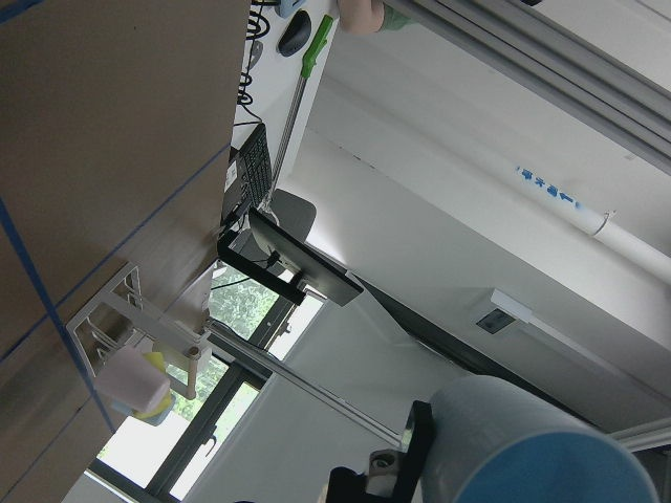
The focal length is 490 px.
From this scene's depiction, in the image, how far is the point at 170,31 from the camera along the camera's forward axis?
1.691ft

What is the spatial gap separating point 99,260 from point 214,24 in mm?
342

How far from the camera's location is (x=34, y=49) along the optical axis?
0.371 meters

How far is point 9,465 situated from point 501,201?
233.6 cm

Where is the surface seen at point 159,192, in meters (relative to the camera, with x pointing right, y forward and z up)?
(-0.256, 0.710, 0.090)

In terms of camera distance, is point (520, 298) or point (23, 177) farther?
point (520, 298)

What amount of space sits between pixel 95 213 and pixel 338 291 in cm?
74.7

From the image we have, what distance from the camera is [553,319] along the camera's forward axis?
2616 mm

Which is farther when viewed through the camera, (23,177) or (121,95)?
(121,95)

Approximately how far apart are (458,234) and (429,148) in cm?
49.0

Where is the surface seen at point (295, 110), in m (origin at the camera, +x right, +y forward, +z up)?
(-0.120, 1.437, 0.424)

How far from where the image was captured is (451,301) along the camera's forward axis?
2939mm

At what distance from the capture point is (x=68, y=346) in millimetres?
723

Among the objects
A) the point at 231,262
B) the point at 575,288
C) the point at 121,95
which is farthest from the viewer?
the point at 575,288

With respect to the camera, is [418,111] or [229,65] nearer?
[229,65]

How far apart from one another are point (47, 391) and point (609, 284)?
251.7cm

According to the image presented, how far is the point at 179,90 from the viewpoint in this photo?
0.600 meters

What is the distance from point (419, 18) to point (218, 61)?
0.909 feet

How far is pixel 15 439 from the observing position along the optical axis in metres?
0.735

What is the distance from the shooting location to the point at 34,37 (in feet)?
1.199

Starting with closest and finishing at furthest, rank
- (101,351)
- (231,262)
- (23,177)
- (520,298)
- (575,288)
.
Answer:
(23,177)
(101,351)
(231,262)
(575,288)
(520,298)

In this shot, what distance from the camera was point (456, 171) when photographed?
101.41 inches

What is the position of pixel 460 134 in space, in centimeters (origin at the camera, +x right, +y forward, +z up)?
(64.7, 252.9, 62.1)
